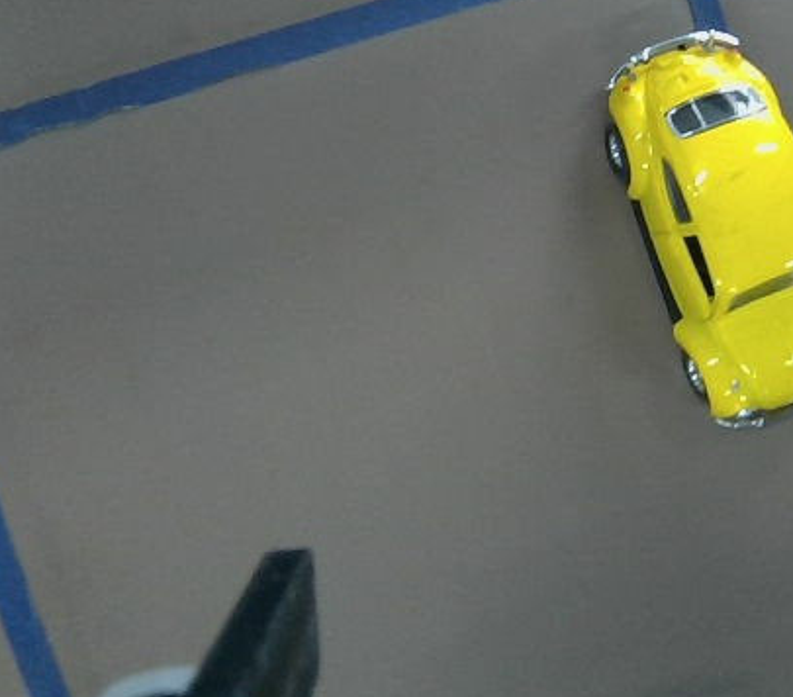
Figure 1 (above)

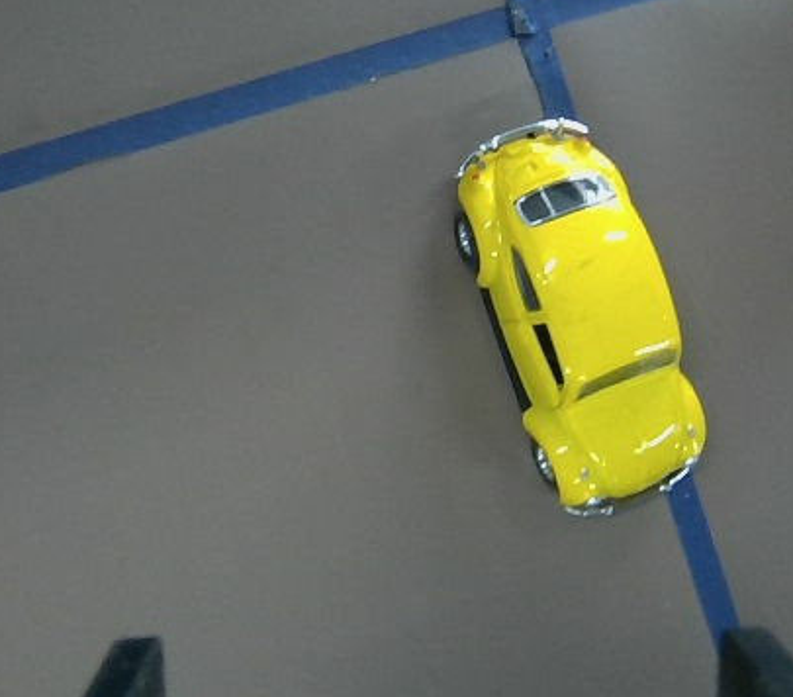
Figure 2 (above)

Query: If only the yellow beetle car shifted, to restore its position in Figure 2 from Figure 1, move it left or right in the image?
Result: left
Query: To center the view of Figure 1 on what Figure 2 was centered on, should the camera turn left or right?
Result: right
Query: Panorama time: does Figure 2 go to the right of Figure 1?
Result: yes
